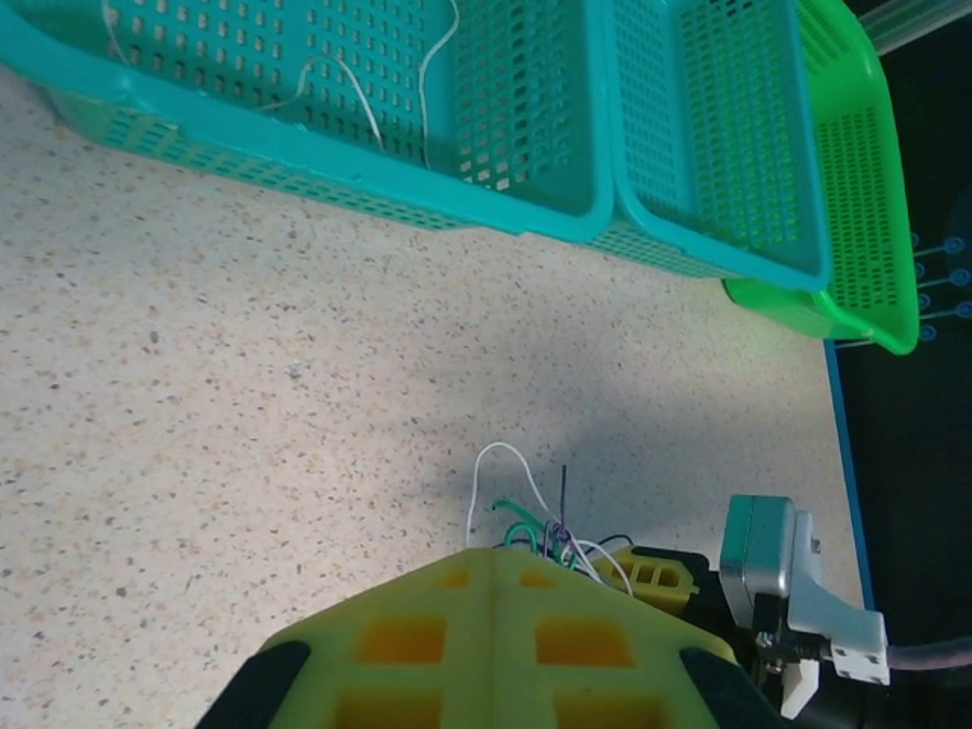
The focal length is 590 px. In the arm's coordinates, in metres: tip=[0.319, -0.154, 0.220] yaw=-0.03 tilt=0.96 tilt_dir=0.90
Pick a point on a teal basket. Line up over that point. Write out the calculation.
Teal basket: pixel (514, 87)
Going straight down, the gripper lands at: (177, 532)
Offset right in the picture ≈ 0.133 m
Offset up in the picture ≈ 0.247 m
Picture right, in the arm's axes = (cos(yaw), sin(yaw)) = (cos(-0.03), sin(-0.03)) = (1.000, -0.030)
Picture up, in the arm's axes = (-sin(yaw), cos(yaw)) = (0.030, 1.000)
Move = offset right · picture right + offset up · picture up = 0.133 · (1.000, -0.030) + 0.247 · (0.030, 1.000) = (0.140, 0.243) m
New position = tip + move = (0.319, -0.154) + (0.140, 0.243) = (0.459, 0.089) m
Length of the move = √(0.140² + 0.243²) = 0.280 m
Lined up to begin with (within 0.02 m)? 0.280 ≥ 0.02, so no
